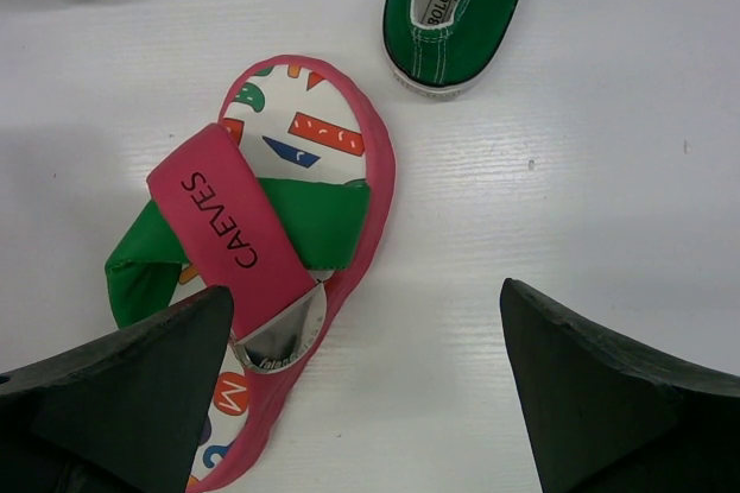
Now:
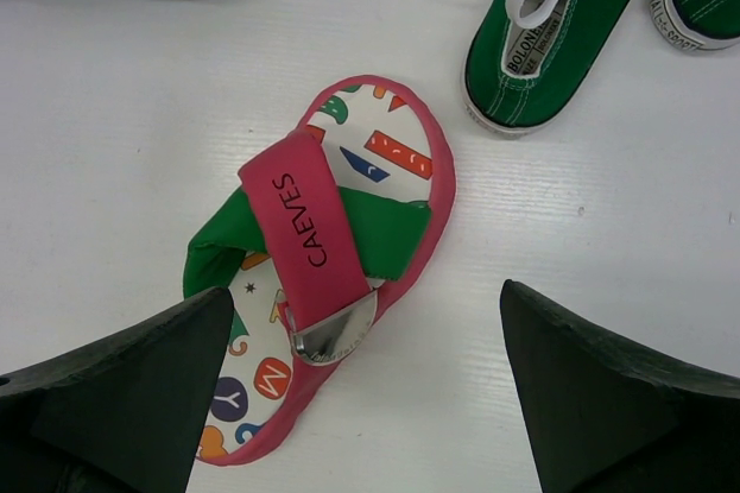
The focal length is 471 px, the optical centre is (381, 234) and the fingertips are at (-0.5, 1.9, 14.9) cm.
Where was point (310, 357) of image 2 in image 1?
[259, 366]
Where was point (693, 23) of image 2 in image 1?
out of view
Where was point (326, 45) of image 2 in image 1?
[234, 31]
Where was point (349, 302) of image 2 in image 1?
[292, 300]
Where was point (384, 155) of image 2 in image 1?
[310, 137]
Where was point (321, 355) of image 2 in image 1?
[271, 362]
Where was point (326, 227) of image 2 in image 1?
[250, 224]
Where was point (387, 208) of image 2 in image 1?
[321, 193]
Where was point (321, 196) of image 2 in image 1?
[239, 191]
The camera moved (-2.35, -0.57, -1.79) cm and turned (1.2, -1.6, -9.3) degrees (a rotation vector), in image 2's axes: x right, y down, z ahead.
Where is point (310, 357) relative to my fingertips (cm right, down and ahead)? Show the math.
Match in image 1: (259, 366)
Lens distortion: small
Without the rotation = (259, 366) rotated by (-1.2, 1.6, 9.3) degrees = (252, 355)
Disparity in x = 252 - 310 = -58 px
Pixels from centre = 252 - 381 = -129 px
Depth = (focal length * move right - pixels from centre * move ahead) / disparity = (471 * (-2.35) - (-129) * (-1.79)) / (-58) = (-1106.85 - 230.91) / (-58) = -1337.76 / (-58) = 23.1 cm
Right of the camera = (x - centre x) * depth / focal length = (310 - 381) * 23.1 / 471 = -3.5 cm
Down from the camera = (y - centre y) * depth / focal length = (357 - 234) * 23.1 / 471 = 6.0 cm
Offset = (right, down, depth) - fingertips = (-3.5, 6.0, 23.1) - (-0.5, 1.9, 14.9) = (-3.0, 4.1, 8.2) cm
Between the fingers? no
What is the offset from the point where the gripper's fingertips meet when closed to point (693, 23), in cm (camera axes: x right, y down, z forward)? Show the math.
Match in image 1: out of view, so can't triangulate
Depth by eye ≈ 26.1 cm
Right of the camera ≈ 17.6 cm
Down from the camera ≈ -11.9 cm
Offset = (right, down, depth) - fingertips = (17.6, -11.9, 26.1) - (-0.5, 1.9, 14.9) = (18.1, -13.8, 11.2) cm
Between the fingers? no
